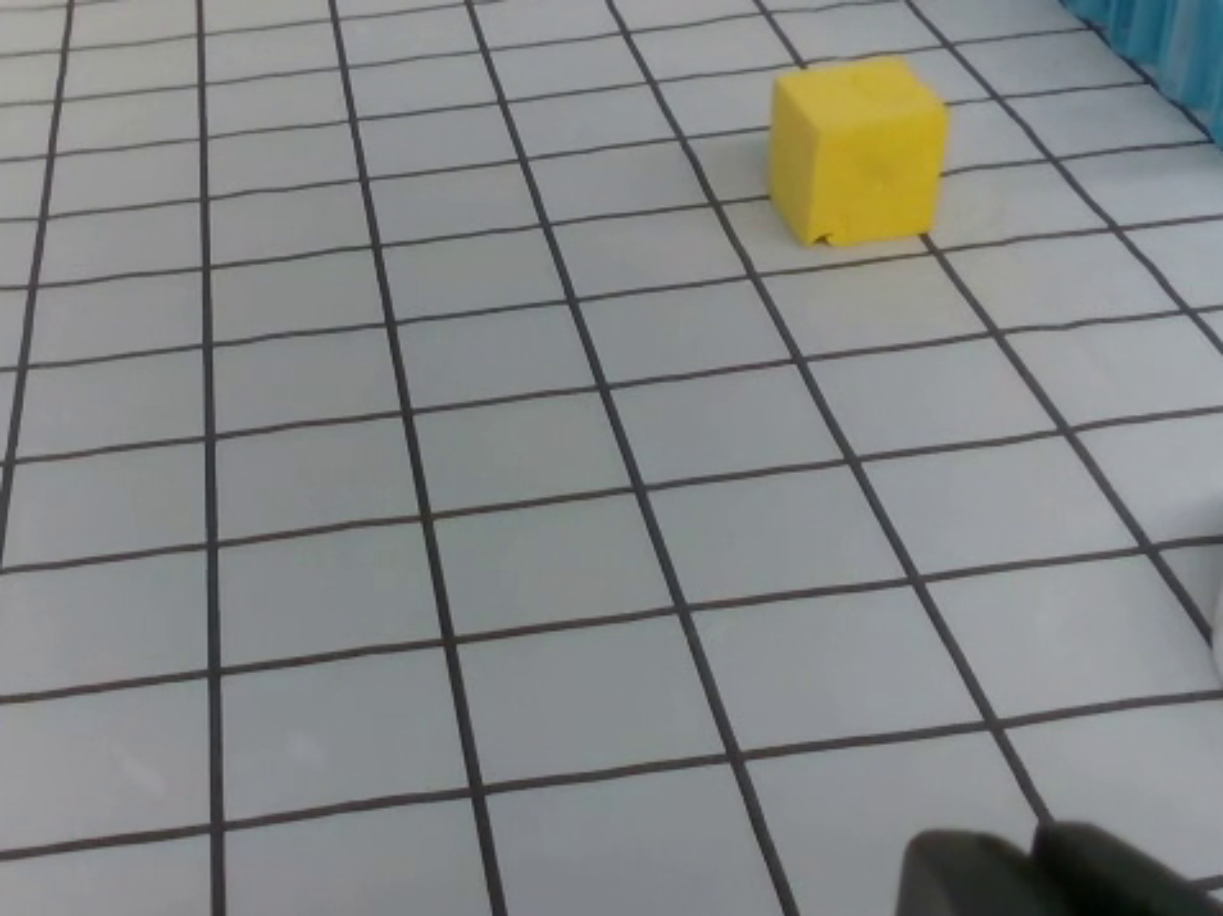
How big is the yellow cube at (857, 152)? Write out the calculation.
Real span: about 5.2 cm
Endpoints: (857, 60), (857, 245)
Span in pixels = 245 - 60 = 185 px
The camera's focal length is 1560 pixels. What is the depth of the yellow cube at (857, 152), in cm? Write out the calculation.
Depth = focal length * real span / span in pixels = 1560 * 5.2 / 185 = 43.8 cm
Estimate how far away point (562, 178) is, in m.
0.496
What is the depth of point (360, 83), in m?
0.561
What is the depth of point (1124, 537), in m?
0.348
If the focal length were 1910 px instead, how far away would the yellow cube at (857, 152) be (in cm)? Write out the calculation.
Depth = focal length * real span / span in pixels = 1910 * 5.2 / 185 = 53.7 cm
